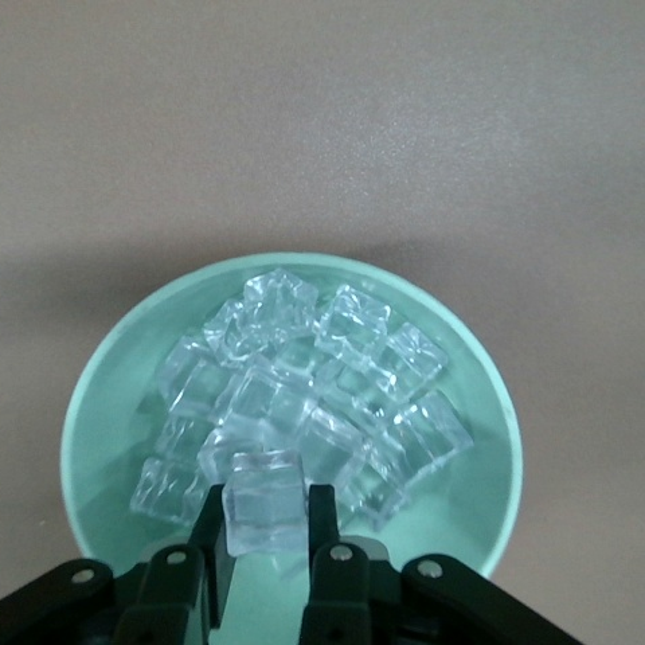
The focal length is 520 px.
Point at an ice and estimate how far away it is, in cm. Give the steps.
Position in the image: (265, 489)
Opposite edges: (261, 454), (269, 551)
Size in the image = √((269 − 261)² + (551 − 454)²) = 97 px
Real size ≈ 2.8 cm
Depth = focal length × real size ÷ size in the image = 520 × 2.8 ÷ 97 = 15.0 cm
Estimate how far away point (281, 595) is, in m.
0.181
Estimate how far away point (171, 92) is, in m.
0.179
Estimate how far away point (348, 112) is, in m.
0.179
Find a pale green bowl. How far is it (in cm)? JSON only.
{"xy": [461, 516], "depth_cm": 16.2}
